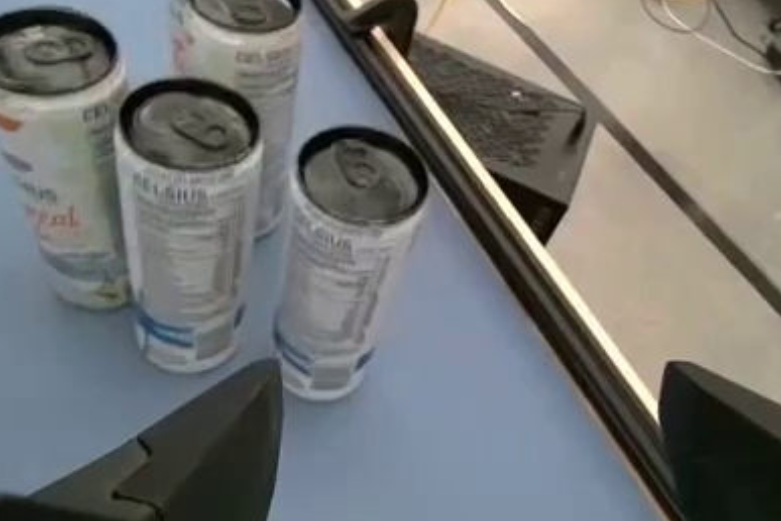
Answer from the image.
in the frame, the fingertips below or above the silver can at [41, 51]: Below.
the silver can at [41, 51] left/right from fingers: Left: 16.3 centimeters.
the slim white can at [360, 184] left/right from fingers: Left: 3.5 centimeters.
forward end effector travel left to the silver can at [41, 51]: 17.7 centimeters.
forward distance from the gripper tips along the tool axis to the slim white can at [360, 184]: 15.8 centimeters.
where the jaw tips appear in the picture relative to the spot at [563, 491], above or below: Above.
